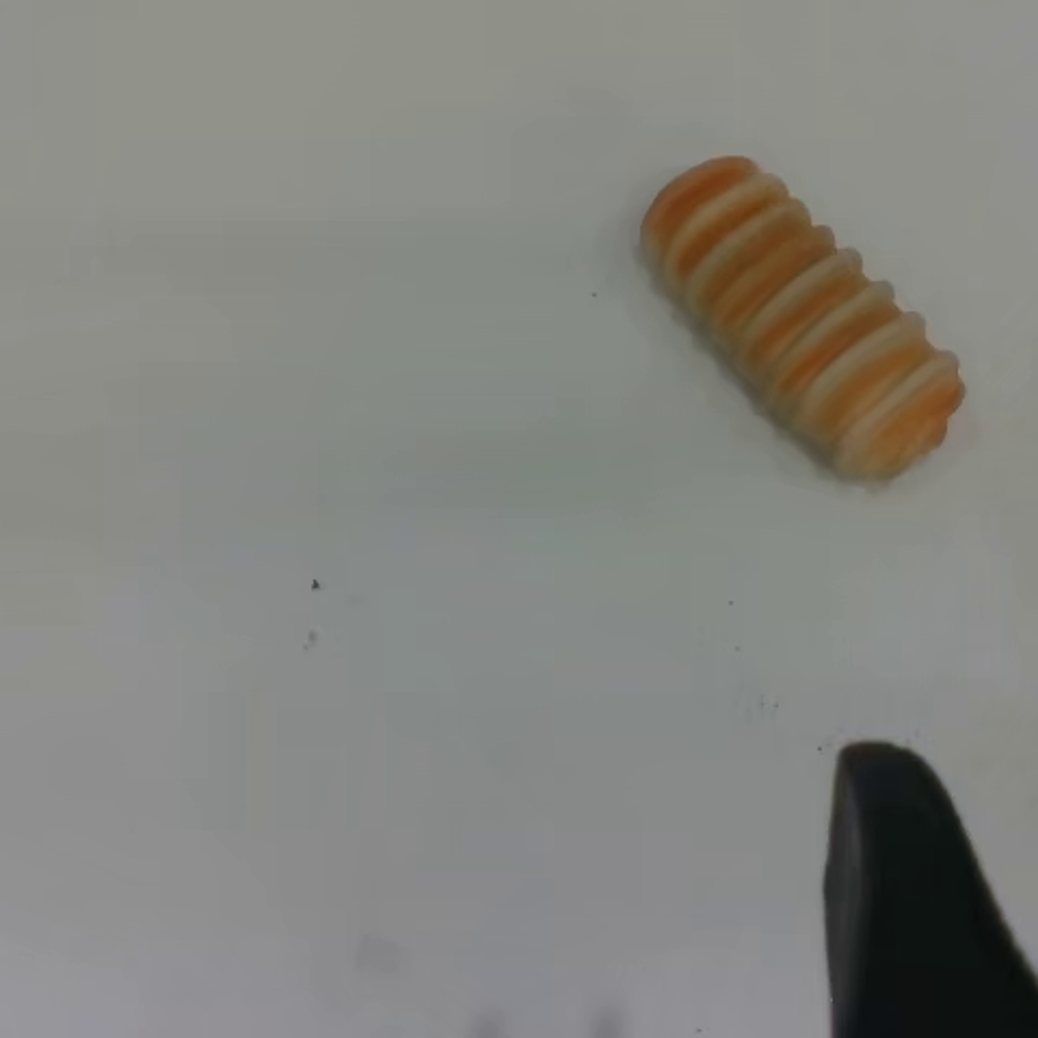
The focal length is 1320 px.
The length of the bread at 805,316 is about 14.5cm.
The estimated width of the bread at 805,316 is 6.4cm.
